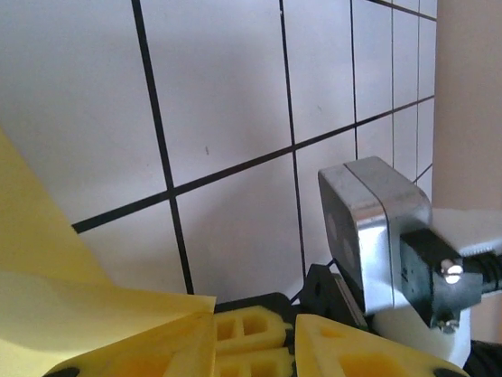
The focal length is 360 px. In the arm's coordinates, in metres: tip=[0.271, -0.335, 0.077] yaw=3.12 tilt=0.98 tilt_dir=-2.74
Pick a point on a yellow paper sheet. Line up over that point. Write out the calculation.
Yellow paper sheet: at (26, 323)
Where the gripper would land: (112, 281)
Offset right in the image ≈ -0.030 m
Offset up in the image ≈ -0.006 m
Image right, in the arm's axes = (cos(yaw), sin(yaw)) = (cos(3.12), sin(3.12)) = (-1.000, 0.022)
Image up, in the arm's axes = (-sin(yaw), cos(yaw)) = (-0.022, -1.000)
Move = offset right × image right + offset up × image up = -0.030 × (-1.000, 0.022) + (-0.006) × (-0.022, -1.000) = (0.030, 0.005) m
New position = tip + move = (0.271, -0.335) + (0.030, 0.005) = (0.301, -0.330) m
Length of the move = √(0.030² + 0.005²) = 0.030 m
Lined up already (within 0.02 m)? 0.030 ≥ 0.02, so no
